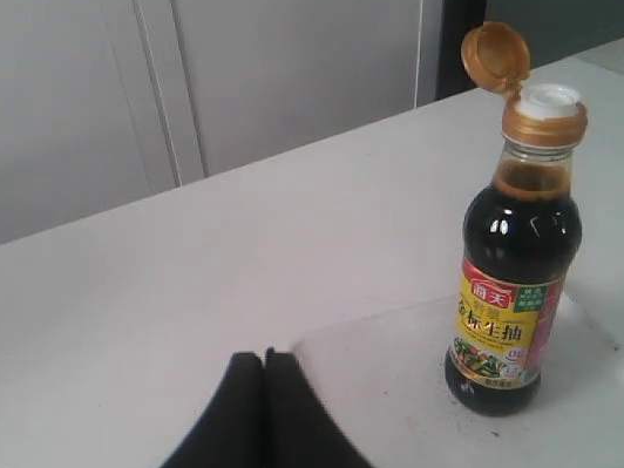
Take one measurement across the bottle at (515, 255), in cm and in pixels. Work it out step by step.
True span ≈ 24.8 cm
Edges: (506, 414), (527, 48)
Span in pixels = √((527 − 506)² + (414 − 48)²) = 367 px
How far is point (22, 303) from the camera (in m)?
0.598
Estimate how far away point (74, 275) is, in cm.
62.6
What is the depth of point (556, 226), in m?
0.332
